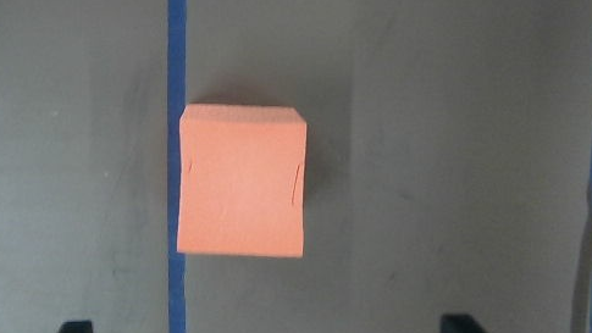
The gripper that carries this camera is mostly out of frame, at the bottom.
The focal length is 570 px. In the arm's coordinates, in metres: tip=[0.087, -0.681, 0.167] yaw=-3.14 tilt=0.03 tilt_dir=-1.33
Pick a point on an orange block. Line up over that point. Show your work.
Orange block: pixel (241, 151)
Going straight down, the gripper lands at: (250, 234)
Offset right in the picture ~ -0.003 m
Offset up in the picture ~ 0.039 m
Picture right, in the arm's axes = (cos(yaw), sin(yaw)) = (cos(-3.14), sin(-3.14)) = (-1.000, -0.002)
Picture up, in the arm's axes = (-sin(yaw), cos(yaw)) = (0.002, -1.000)
Move = offset right * picture right + offset up * picture up = -0.003 * (-1.000, -0.002) + 0.039 * (0.002, -1.000) = (0.003, -0.039) m
New position = tip + move = (0.087, -0.681) + (0.003, -0.039) = (0.090, -0.720) m
Length of the move = sqrt(0.003**2 + (-0.039)**2) = 0.039 m
Already lined up (within 0.02 m)? 0.039 >= 0.02, so no
